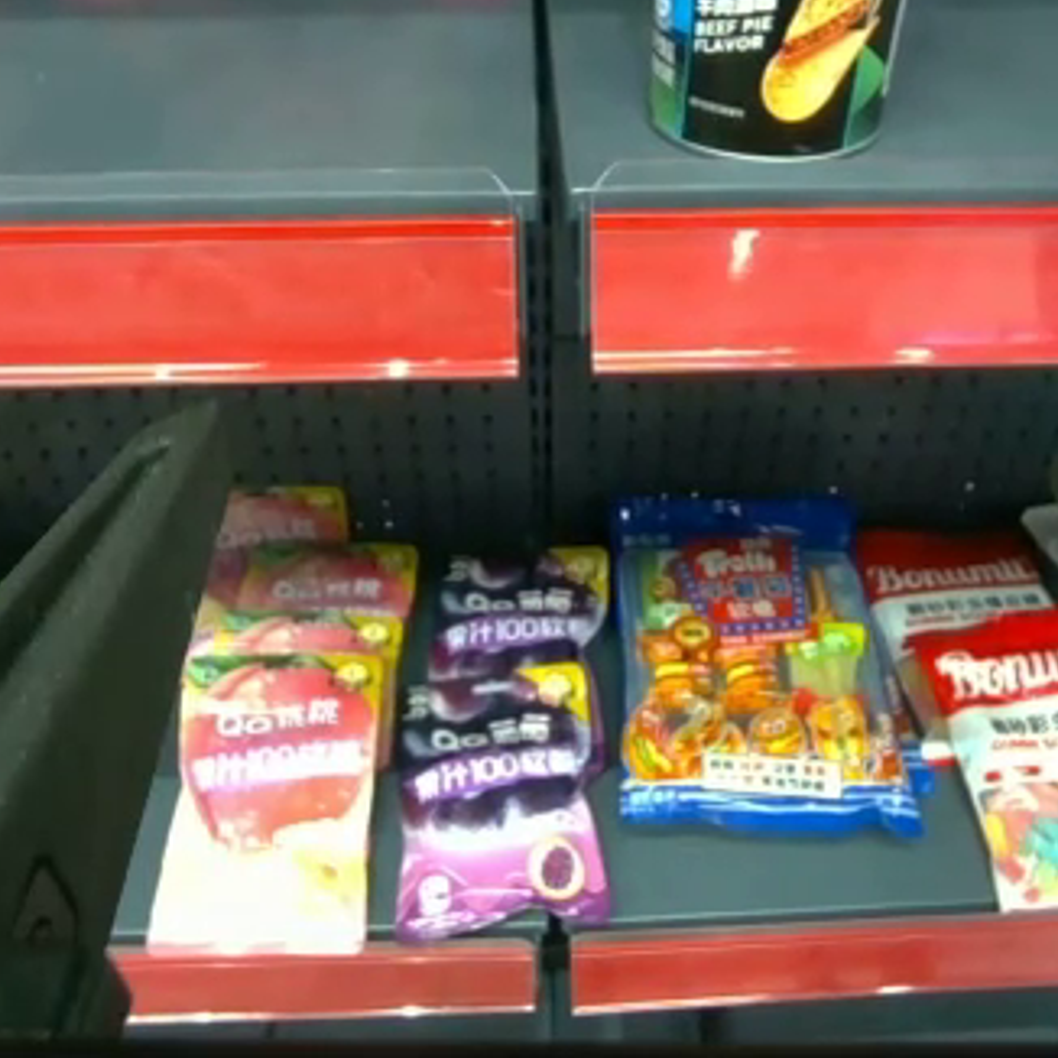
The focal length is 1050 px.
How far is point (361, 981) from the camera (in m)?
0.54
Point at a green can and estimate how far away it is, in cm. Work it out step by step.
Position in the image: (783, 21)
Edge pixels: (653, 24), (897, 24)
Size in pixels = 897 - 653 = 244 px
Physical size: about 6.1 cm
Depth = focal length * physical size / size in pixels = 1050 * 6.1 / 244 = 26.2 cm
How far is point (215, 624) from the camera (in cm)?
65.2
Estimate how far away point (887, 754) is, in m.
0.58
